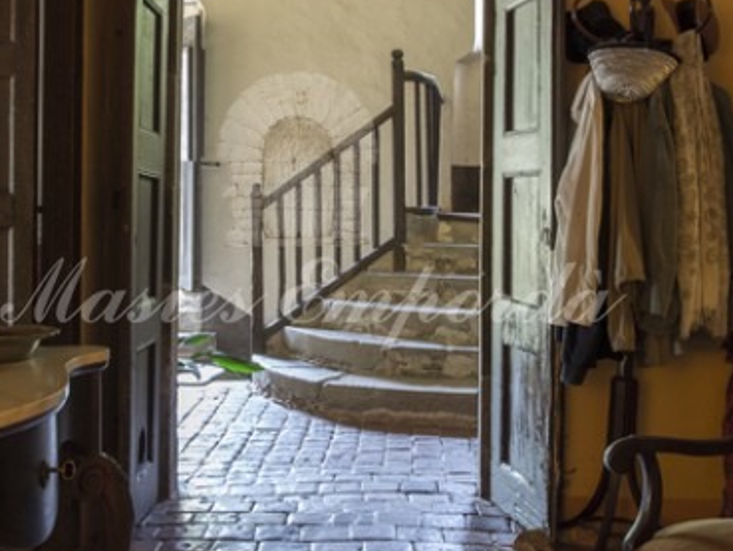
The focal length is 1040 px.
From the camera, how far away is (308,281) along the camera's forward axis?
893 centimetres

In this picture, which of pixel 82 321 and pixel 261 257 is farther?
pixel 261 257

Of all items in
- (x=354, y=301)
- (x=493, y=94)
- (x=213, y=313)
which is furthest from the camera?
(x=213, y=313)

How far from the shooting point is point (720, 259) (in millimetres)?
3709

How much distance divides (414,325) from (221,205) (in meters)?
3.16

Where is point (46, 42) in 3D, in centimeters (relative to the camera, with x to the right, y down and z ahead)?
(-116, -84, 367)

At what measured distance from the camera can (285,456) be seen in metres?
5.24

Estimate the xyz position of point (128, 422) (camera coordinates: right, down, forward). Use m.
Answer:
(-0.90, 0.55, 3.90)

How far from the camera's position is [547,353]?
384cm

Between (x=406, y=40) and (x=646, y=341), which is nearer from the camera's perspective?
(x=646, y=341)

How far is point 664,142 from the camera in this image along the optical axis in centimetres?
368

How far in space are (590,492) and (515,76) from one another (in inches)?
65.9

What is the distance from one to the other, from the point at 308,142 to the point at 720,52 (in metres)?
5.80

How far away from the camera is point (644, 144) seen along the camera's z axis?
3.69 m

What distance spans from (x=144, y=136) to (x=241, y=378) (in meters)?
3.86

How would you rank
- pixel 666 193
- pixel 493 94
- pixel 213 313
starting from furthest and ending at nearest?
pixel 213 313, pixel 493 94, pixel 666 193

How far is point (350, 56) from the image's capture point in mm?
9472

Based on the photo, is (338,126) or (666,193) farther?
(338,126)

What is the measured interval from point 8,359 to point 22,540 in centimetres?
40

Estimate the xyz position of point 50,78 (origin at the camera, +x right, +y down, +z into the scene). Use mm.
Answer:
(-1141, -710, 3670)

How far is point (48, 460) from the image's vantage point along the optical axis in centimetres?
175

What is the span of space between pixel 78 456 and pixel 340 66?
792 centimetres

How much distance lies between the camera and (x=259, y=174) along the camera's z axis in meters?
9.51
